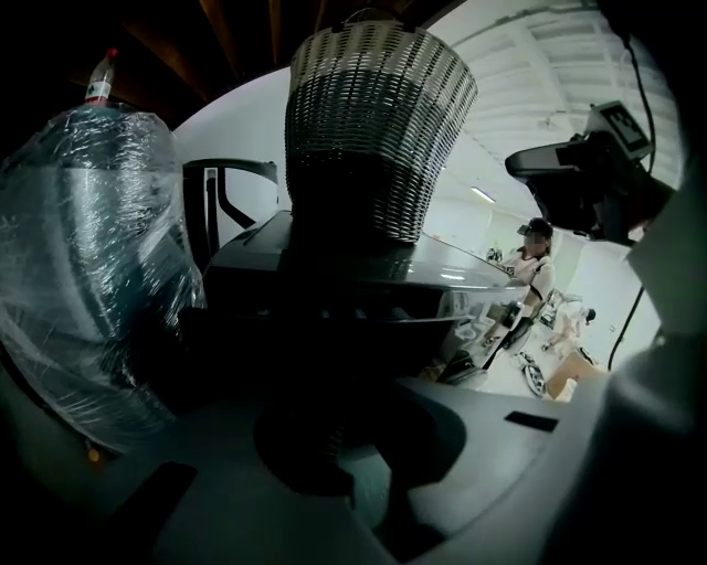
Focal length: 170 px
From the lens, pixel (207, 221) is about 69 centimeters away.
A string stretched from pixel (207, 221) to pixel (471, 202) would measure 669 centimeters.
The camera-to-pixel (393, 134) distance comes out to 21 centimeters.
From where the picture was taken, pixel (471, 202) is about 463 centimeters away.
